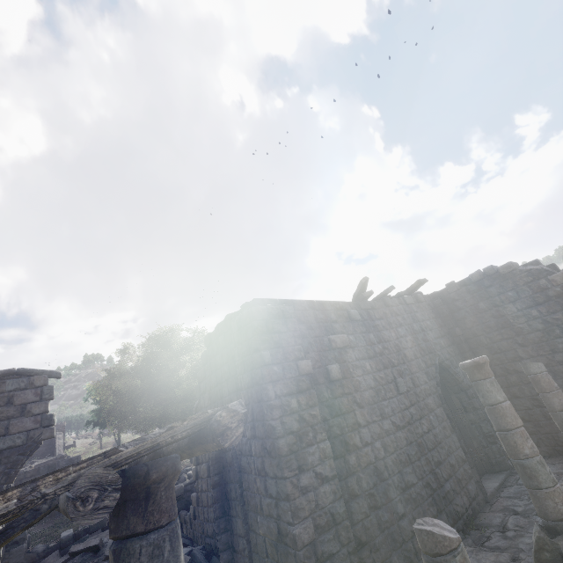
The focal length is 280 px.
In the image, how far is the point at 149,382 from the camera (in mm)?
17438

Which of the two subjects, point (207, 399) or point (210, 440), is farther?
point (207, 399)

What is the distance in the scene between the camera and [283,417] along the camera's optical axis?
19.6 ft

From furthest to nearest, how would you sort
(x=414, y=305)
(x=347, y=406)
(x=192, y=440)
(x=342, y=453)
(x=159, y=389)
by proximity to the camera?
(x=159, y=389)
(x=414, y=305)
(x=347, y=406)
(x=342, y=453)
(x=192, y=440)

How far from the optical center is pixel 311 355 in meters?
7.62

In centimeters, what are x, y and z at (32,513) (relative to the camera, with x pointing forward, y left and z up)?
(287, 253, -236)

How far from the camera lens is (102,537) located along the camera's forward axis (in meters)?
9.93

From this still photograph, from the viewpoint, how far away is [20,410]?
29.4 ft

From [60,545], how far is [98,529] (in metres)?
1.15

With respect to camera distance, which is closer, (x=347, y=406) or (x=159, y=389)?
(x=347, y=406)

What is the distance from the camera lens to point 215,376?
9.11 meters

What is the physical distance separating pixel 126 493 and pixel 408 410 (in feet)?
28.3

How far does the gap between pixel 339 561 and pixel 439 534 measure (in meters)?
2.79

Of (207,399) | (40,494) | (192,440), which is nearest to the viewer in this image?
(40,494)

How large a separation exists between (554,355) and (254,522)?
11174 millimetres

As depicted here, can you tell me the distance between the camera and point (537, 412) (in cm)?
1020

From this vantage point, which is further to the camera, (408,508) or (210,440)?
(408,508)

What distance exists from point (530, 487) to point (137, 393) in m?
18.5

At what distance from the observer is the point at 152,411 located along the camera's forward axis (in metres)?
16.4

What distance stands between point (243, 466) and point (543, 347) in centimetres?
1109

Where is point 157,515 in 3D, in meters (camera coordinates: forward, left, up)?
(2.16, 0.95, -1.80)

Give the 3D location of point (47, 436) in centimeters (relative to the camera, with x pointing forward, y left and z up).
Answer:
(898, 745, -495)

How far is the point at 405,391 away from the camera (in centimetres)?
896
